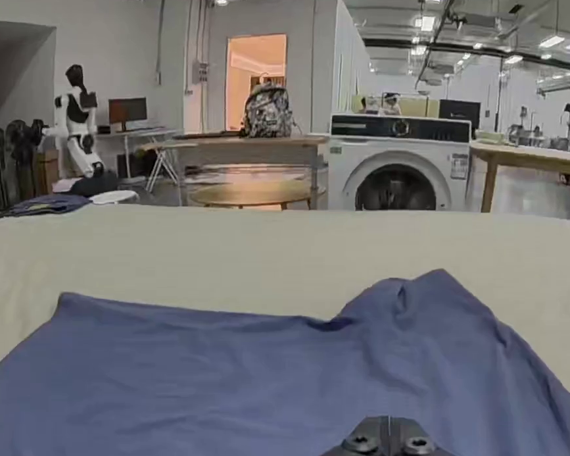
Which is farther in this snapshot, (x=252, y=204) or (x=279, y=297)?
(x=252, y=204)

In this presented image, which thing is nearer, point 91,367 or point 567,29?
point 91,367

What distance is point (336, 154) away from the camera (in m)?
1.539

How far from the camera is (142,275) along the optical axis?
2.180ft

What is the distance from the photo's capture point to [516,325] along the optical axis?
1.362ft

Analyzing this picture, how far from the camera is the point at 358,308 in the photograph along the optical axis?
0.439 meters

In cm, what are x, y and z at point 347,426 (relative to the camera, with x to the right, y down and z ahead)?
(4.9, 17.8, 30.3)

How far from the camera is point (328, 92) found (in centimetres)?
623.1

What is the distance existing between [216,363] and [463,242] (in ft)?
1.951

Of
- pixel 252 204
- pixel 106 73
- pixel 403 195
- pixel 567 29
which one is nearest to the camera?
pixel 403 195

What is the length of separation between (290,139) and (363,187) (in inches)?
15.48

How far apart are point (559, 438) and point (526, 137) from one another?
8.559m

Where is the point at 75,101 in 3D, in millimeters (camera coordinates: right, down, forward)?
(-2254, -1311, 3496)

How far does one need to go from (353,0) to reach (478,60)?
327.4cm

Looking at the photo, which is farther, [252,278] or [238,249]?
[238,249]

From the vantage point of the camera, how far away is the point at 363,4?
25.587 feet

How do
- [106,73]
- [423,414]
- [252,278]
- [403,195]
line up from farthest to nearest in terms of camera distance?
[106,73], [403,195], [252,278], [423,414]

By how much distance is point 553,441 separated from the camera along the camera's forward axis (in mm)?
230

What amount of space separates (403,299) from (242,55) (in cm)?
723.9

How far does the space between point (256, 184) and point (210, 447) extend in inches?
76.53

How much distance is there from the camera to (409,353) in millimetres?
389

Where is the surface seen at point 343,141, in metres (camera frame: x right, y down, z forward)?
(0.232, -0.358, 1.514)

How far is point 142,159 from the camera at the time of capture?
18.344 ft
